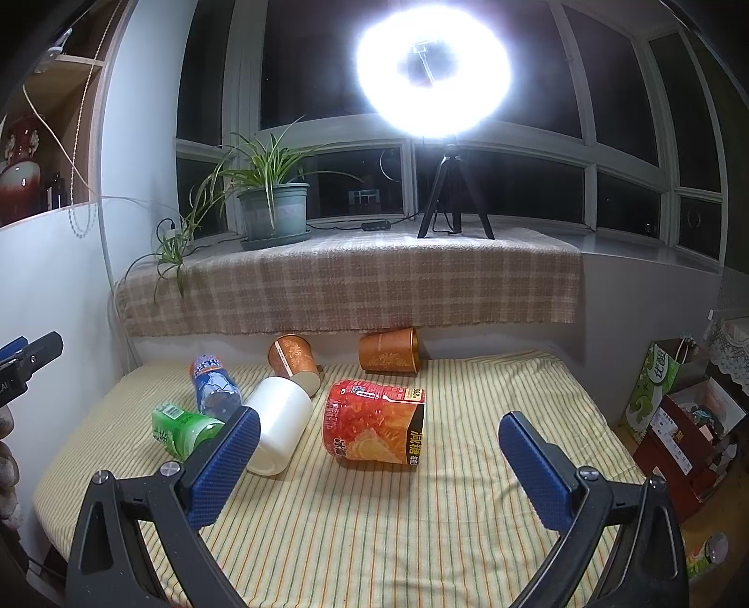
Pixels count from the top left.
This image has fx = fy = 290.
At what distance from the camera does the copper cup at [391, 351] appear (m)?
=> 0.416
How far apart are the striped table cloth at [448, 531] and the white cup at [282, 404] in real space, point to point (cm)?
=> 21.1
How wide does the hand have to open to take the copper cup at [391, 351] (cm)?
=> 5.9
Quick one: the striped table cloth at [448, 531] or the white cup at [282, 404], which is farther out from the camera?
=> white cup
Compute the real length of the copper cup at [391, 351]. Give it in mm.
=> 88
